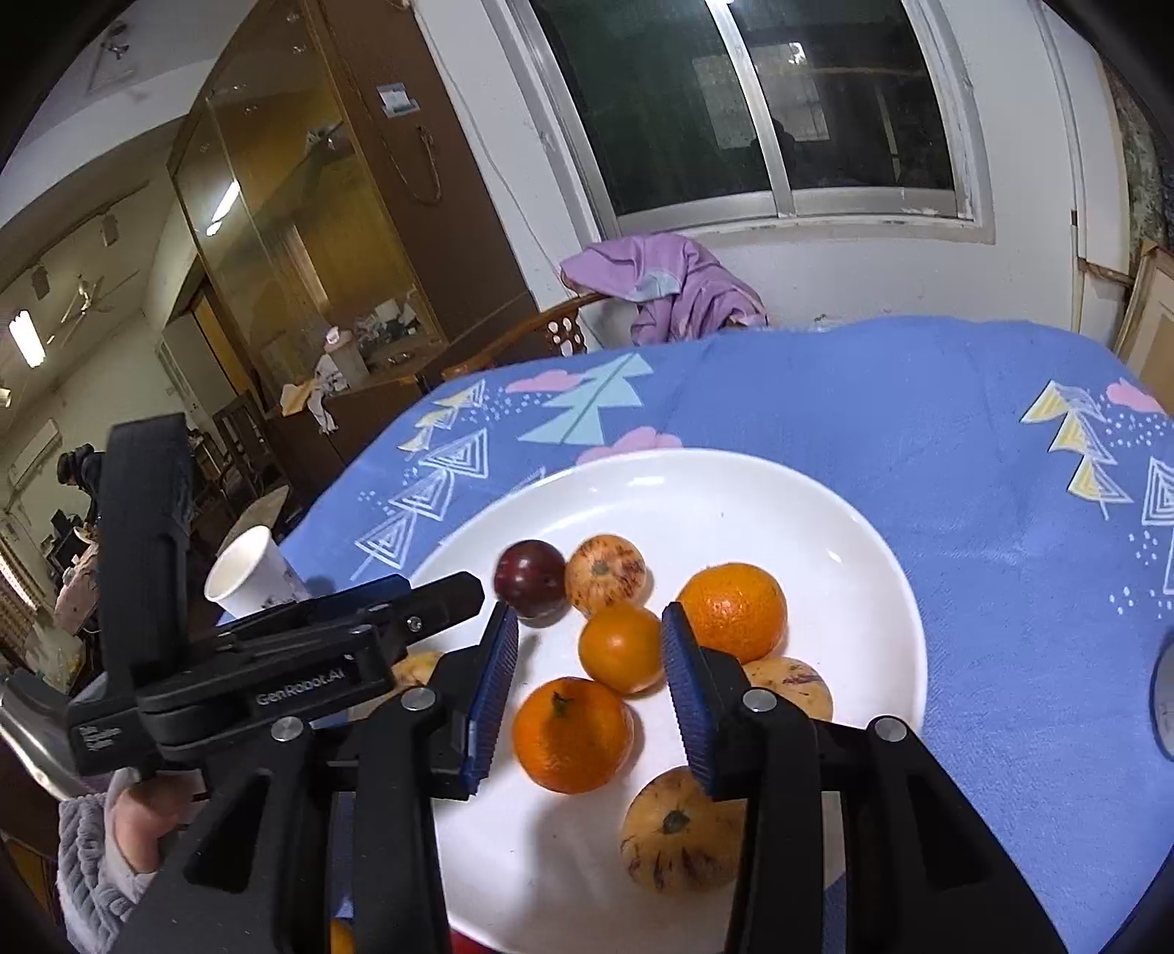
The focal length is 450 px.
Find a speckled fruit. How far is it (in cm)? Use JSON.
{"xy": [679, 830], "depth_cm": 10.5}
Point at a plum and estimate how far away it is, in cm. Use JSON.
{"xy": [530, 580], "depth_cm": 21.6}
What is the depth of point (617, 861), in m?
0.127
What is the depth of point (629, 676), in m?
0.164
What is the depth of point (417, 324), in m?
1.342
